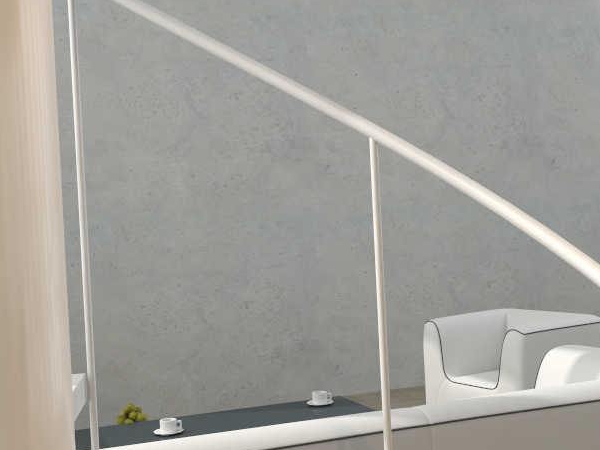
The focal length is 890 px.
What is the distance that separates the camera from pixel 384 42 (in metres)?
6.81

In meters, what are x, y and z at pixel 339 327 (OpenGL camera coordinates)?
(0.30, -0.77, -6.63)

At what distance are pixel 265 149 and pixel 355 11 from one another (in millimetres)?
1290

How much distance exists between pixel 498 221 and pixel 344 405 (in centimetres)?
322

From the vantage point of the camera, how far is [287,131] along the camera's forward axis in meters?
6.51

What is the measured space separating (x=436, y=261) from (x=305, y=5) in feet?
7.21

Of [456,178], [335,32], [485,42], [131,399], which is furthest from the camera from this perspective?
[485,42]

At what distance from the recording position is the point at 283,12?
6511 mm

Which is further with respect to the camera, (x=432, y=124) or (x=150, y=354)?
(x=432, y=124)

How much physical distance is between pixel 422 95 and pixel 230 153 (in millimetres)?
1640

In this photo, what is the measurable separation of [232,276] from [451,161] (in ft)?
6.58

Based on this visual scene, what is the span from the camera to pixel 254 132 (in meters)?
6.41

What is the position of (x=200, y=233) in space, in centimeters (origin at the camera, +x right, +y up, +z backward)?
(-70, -6, -626)

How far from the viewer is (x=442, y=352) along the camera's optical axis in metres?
5.12

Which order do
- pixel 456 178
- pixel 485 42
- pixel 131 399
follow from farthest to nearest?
pixel 485 42 > pixel 131 399 > pixel 456 178

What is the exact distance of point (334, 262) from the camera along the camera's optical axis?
6.63 meters

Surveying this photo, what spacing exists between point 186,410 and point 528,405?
3.78 m

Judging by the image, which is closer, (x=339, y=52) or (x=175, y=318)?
(x=175, y=318)

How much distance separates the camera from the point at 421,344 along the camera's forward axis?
6.88 meters

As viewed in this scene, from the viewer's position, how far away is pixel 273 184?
646 centimetres

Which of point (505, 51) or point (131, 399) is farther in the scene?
point (505, 51)

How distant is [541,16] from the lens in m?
7.33

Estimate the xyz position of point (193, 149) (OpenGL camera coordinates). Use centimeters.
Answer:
(-75, 53, -625)
